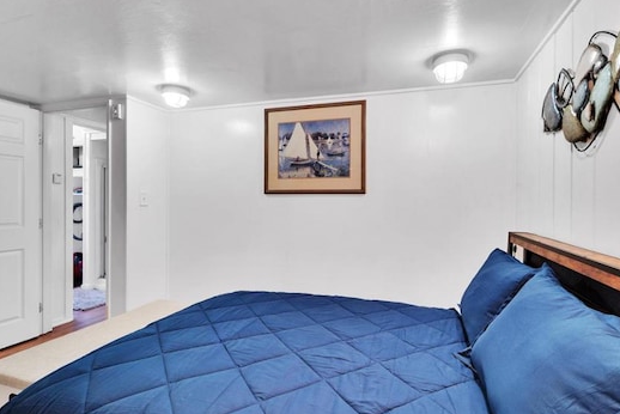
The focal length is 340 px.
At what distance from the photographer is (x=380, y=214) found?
279 cm

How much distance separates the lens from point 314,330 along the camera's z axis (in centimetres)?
157

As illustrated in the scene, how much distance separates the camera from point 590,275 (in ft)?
3.66

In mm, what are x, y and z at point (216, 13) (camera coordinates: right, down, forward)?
(-448, -935, 1664)

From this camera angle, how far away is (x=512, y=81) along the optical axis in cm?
241

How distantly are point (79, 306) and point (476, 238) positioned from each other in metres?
4.48

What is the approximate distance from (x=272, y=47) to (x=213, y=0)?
0.51 meters

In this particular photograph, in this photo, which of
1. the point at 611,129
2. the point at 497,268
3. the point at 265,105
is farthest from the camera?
the point at 265,105

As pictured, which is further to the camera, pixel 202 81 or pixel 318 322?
pixel 202 81

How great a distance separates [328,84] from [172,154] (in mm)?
1790

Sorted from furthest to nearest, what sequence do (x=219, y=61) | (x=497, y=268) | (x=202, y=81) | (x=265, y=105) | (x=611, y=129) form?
(x=265, y=105)
(x=202, y=81)
(x=219, y=61)
(x=497, y=268)
(x=611, y=129)

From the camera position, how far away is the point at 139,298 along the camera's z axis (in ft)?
10.3

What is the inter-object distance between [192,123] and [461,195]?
259 cm

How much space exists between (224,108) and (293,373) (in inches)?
106

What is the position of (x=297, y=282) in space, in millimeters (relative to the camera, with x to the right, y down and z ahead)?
(-101, 678, 3053)

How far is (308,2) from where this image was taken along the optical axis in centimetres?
156

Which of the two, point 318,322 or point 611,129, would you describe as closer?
point 611,129

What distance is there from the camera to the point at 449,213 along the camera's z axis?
8.53 ft

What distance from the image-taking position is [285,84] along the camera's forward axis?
2638mm

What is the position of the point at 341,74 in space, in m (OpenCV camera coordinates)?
(0.23, -0.95, 2.41)

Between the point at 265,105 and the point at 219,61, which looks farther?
the point at 265,105

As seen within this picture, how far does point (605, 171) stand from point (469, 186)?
4.42 ft

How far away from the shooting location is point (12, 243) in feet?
10.1
